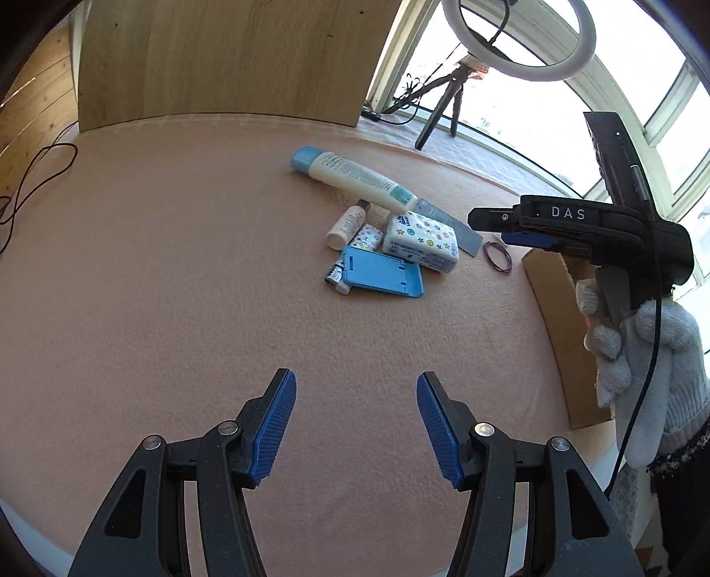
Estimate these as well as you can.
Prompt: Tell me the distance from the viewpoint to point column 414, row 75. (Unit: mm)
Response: Approximately 385 mm

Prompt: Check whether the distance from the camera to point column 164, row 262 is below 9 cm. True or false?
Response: False

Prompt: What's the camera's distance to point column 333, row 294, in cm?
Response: Approximately 22.6 cm

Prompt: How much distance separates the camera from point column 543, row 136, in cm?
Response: Approximately 54.4 cm

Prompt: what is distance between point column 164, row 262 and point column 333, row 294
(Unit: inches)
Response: Approximately 6.0 in

